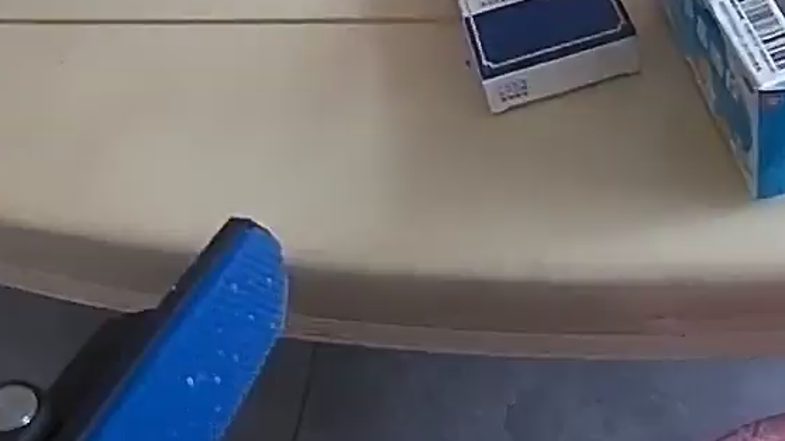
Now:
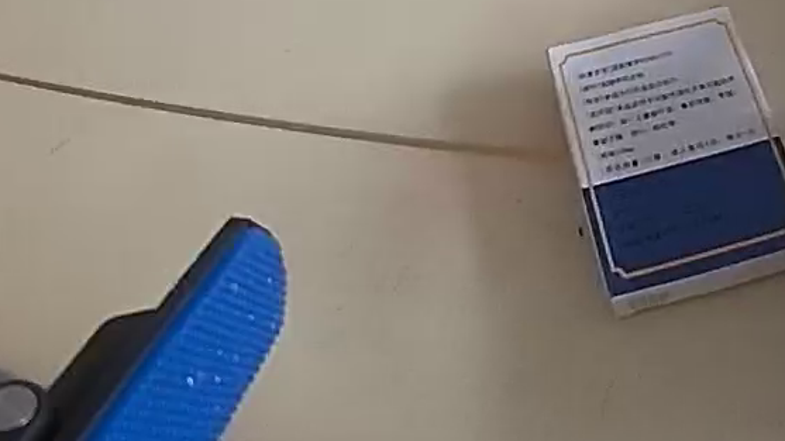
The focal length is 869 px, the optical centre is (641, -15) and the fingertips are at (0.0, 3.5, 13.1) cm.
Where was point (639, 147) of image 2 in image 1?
out of view
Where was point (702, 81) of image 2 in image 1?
out of view
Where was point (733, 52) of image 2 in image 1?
out of view
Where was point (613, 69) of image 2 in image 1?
out of view
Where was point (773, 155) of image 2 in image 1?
out of view
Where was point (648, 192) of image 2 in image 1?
[513, 16]
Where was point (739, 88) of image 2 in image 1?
out of view
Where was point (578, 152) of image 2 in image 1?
out of view
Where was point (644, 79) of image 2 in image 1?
out of view
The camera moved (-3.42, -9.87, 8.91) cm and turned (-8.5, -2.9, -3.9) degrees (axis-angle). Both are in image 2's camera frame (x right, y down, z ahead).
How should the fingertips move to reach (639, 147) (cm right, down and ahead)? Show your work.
Same point in image 1: out of view, so can't triangulate
Depth ≈ 25.0 cm
Right of the camera = (x - centre x) × depth / focal length = (639 - 641) × 25.0 / 869 = -0.1 cm
Down from the camera = (y - centre y) × depth / focal length = (147 - (-15)) × 25.0 / 869 = 4.7 cm
From the fingertips = (right, down, depth) - fingertips = (-0.1, 4.7, 25.0) - (0.0, 3.5, 13.1) = (-0.1, 1.2, 11.9) cm
Would the fingertips close on that exact spot? no
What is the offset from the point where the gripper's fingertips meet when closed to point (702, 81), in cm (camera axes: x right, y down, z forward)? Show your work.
Same point in image 1: out of view, so can't triangulate
Depth ≈ 26.3 cm
Right of the camera = (x - centre x) × depth / focal length = (702 - 641) × 26.3 / 869 = 1.8 cm
Down from the camera = (y - centre y) × depth / focal length = (81 - (-15)) × 26.3 / 869 = 2.9 cm
From the fingertips = (right, down, depth) - fingertips = (1.8, 2.9, 26.3) - (0.0, 3.5, 13.1) = (1.8, -0.6, 13.2) cm
Would the fingertips close on that exact spot? no
